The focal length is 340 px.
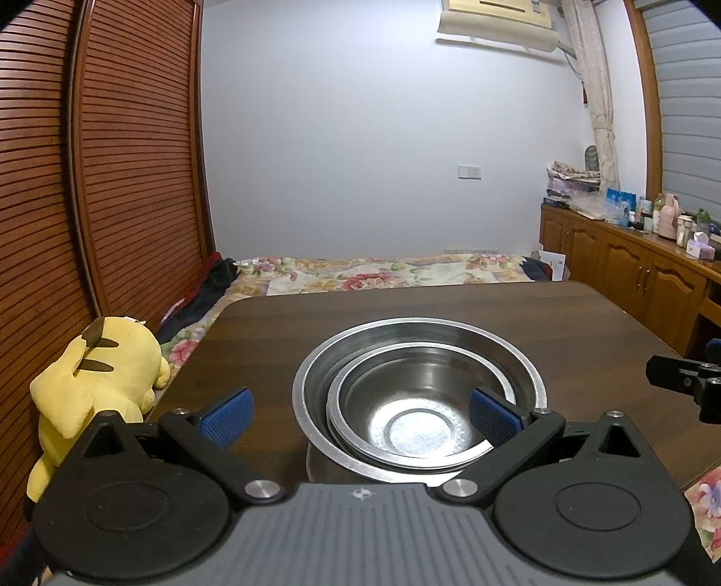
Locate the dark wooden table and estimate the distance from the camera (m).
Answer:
(451, 302), 0.497 m

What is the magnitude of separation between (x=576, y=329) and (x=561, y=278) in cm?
180.2

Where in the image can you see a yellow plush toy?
(95,379)

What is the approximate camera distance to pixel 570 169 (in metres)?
1.751

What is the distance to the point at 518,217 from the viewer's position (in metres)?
2.159

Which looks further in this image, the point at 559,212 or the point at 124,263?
the point at 559,212

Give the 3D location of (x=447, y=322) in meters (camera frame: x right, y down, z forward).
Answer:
(0.072, 0.009, 0.280)

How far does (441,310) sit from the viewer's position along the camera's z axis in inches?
18.80

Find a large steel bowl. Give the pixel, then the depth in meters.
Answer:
[419, 334], 0.284 meters

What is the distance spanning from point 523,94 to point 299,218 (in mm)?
1839

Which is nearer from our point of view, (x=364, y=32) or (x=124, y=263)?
(x=124, y=263)

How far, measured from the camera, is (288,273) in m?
1.410

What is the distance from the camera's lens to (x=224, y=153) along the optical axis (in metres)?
1.966

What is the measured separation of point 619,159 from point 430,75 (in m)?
1.383

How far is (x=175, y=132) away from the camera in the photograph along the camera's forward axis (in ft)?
3.171

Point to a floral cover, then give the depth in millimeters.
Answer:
(388,271), 1444 millimeters

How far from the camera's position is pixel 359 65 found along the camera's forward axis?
174.6cm

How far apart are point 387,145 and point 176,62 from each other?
143.3 cm

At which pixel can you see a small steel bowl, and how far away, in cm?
[415, 406], 25.5 cm

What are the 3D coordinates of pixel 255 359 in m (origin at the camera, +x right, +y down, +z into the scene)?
(-0.128, 0.056, 0.382)

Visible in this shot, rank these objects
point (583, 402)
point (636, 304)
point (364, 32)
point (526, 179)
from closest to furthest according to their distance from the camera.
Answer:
point (583, 402) → point (636, 304) → point (364, 32) → point (526, 179)

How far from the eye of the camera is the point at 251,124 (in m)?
1.894
